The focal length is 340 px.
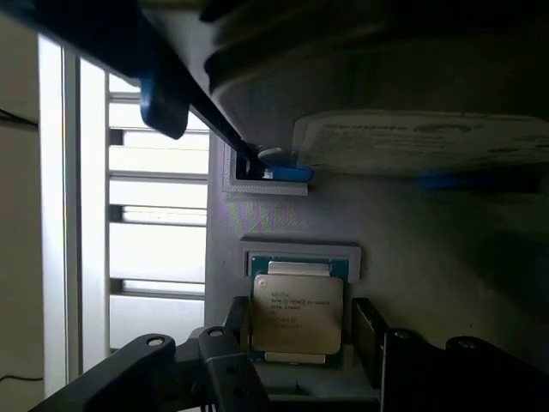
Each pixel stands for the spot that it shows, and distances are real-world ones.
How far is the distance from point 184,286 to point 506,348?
0.167 metres

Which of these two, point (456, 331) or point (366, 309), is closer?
point (366, 309)

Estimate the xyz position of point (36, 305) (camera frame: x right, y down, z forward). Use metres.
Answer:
(-0.270, 0.109, 0.380)

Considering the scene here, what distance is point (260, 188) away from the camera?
0.124 metres

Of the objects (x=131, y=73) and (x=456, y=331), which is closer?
(x=131, y=73)

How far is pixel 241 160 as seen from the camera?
5.08 inches

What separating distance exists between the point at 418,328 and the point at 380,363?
69 mm

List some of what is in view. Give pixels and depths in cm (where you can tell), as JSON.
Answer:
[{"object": "hard drive", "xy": [419, 142]}, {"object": "grey tray", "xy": [446, 250], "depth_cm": 16.4}, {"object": "chip", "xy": [295, 312], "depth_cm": 15.2}]

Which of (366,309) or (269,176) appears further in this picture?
(269,176)

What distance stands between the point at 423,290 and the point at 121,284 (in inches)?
6.15

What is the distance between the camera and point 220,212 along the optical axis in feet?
0.539

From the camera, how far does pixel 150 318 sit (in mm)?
179

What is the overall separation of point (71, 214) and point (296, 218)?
4.61 inches

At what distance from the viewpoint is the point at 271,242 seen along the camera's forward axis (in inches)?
6.15

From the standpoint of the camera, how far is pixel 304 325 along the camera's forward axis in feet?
0.499

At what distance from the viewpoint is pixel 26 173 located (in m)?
0.358

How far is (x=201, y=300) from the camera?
0.177m

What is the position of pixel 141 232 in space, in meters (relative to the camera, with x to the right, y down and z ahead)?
(-0.069, 0.012, 0.176)
